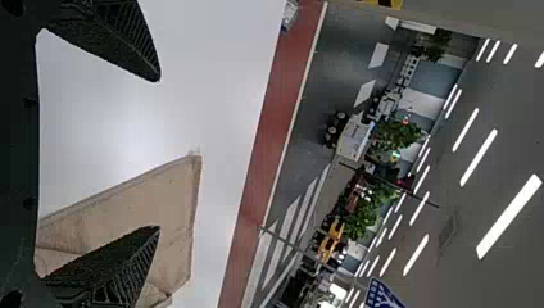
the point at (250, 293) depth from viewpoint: 489.2 centimeters
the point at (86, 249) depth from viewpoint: 33.0 centimeters
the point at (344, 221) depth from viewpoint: 981.9 centimeters
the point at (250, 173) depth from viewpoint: 278.1 centimeters
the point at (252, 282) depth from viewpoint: 463.7 centimeters
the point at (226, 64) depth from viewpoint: 42.9 centimeters
